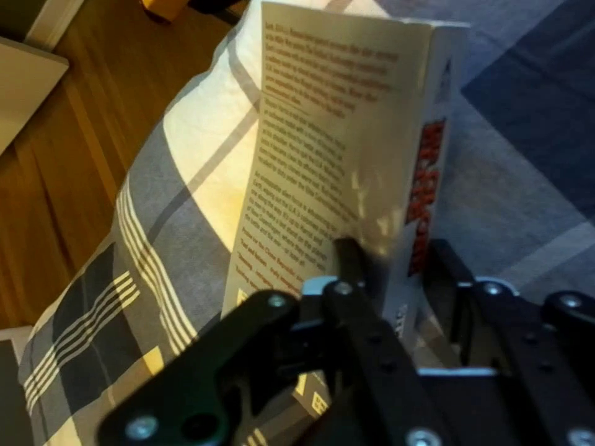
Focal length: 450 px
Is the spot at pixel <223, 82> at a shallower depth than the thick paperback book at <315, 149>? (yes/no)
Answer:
No.
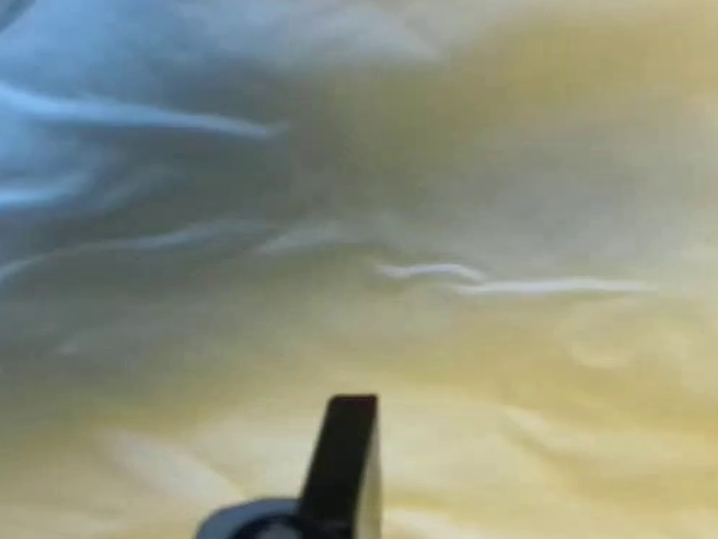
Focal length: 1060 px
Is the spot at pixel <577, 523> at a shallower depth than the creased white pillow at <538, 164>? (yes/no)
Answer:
No.
